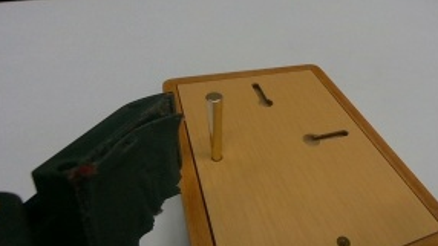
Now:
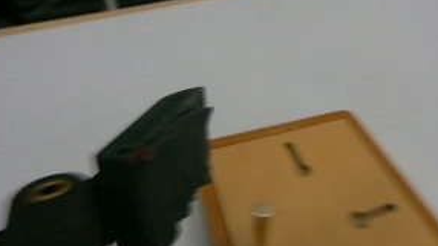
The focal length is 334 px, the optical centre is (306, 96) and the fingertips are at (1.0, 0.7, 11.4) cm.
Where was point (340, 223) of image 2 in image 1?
[295, 141]
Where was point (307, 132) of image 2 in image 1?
[274, 77]
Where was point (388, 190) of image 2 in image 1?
[345, 121]
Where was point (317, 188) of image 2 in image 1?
[277, 116]
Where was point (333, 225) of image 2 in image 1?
[287, 142]
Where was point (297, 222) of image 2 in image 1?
[255, 137]
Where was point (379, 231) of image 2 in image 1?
[330, 148]
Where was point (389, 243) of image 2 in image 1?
[339, 157]
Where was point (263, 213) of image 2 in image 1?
[215, 100]
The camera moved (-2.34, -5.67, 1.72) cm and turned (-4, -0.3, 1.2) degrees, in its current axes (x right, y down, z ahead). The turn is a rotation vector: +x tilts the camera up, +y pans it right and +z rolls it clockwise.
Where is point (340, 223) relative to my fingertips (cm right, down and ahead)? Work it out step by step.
In image 1: (295, 141)
Lens distortion: small
With the camera's turn undone = (295, 141) rotated by (4, 0.3, -1.2) degrees = (298, 118)
Shift in y = 118 − 223 = -105 px
Pixels from centre = 118 − 96 = 22 px
Depth = (focal length × move down − pixels from centre × move ahead) ÷ shift = (334 × (-5.67) − 22 × 1.72) ÷ (-105) = (-1893.78 − 37.84) ÷ (-105) = -1931.62 ÷ (-105) = 18.4 cm
Right of the camera = (x − centre x) × depth ÷ focal length = (340 − 306) × 18.4 ÷ 334 = 1.9 cm
Down from the camera = (y − centre y) × depth ÷ focal length = (223 − 96) × 18.4 ÷ 334 = 7.0 cm
Offset = (right, down, depth) − fingertips = (1.9, 7.0, 18.4) − (1.0, 0.7, 11.4) = (0.9, 6.3, 7.0) cm
Between the fingers? no
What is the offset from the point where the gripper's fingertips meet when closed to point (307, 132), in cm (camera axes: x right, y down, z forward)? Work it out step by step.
In image 1: (274, 77)
Lens distortion: small
With the camera's turn undone = (274, 77) rotated by (4, 0.3, -1.2) degrees = (275, 54)
Shift in y = 54 − 132 = -78 px
Pixels from centre = 54 − 96 = -42 px
Depth = (focal length × move down − pixels from centre × move ahead) ÷ shift = (334 × (-5.67) − (-42) × 1.72) ÷ (-78) = (-1893.78 − (-72.24)) ÷ (-78) = -1821.54 ÷ (-78) = 23.4 cm
Right of the camera = (x − centre x) × depth ÷ focal length = (307 − 306) × 23.4 ÷ 334 = 0.1 cm
Down from the camera = (y − centre y) × depth ÷ focal length = (132 − 96) × 23.4 ÷ 334 = 2.5 cm
Offset = (right, down, depth) − fingertips = (0.1, 2.5, 23.4) − (1.0, 0.7, 11.4) = (-0.9, 1.8, 12.0) cm
Between the fingers? no
